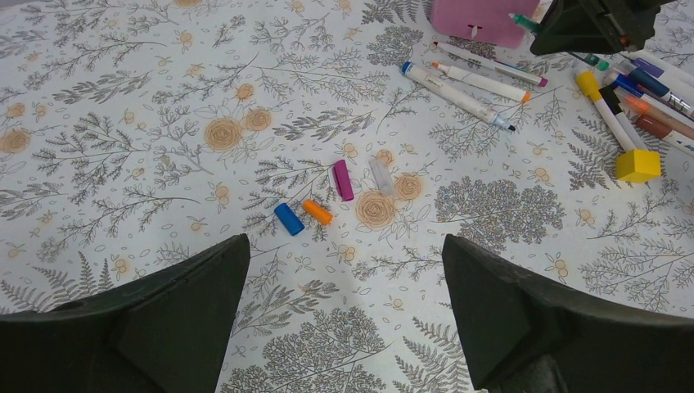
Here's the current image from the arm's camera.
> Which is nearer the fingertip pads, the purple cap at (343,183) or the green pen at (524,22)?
The purple cap.
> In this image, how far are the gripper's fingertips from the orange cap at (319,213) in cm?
About 19.6cm.
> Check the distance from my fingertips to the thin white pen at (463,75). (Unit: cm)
About 31.7cm.
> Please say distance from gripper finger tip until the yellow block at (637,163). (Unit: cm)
About 35.0cm.
